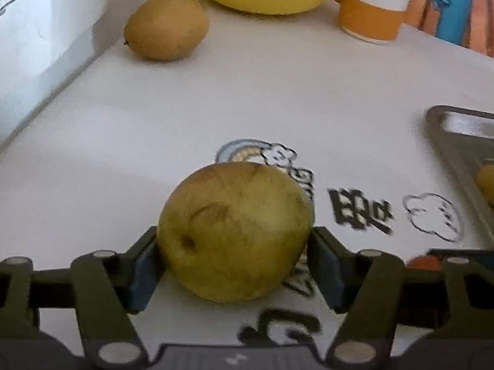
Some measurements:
Q1. Is the 0.1 m finger gap wide enough to fit the large yellow-green fruit at <235, 226>?
A1. yes

Q2. Which way along the image's horizontal axis does the large yellow-green fruit at <235, 226> need to go to meet the metal tray at <469, 138>? Reply with left or right.
A2. right

Q3. From the camera's viewpoint, does the large yellow-green fruit at <235, 226> sit closer or farther than the metal tray at <469, 138>?
A3. closer

Q4. Against the metal tray at <469, 138>, is the large yellow-green fruit at <235, 226> down or up in the picture?
A4. down

